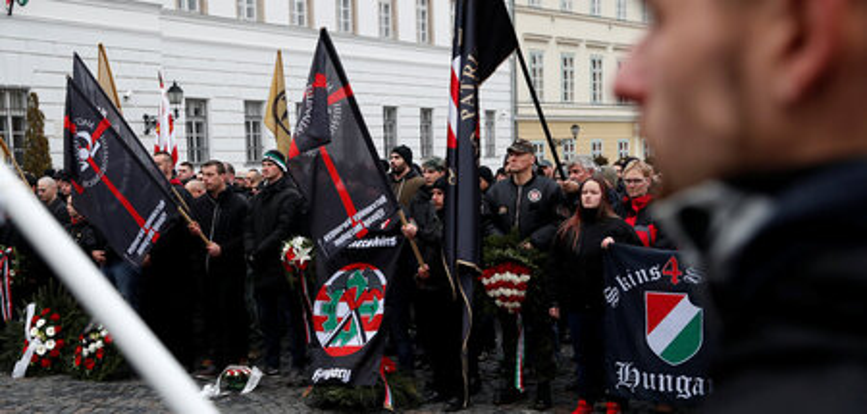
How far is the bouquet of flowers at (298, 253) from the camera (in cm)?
800.0
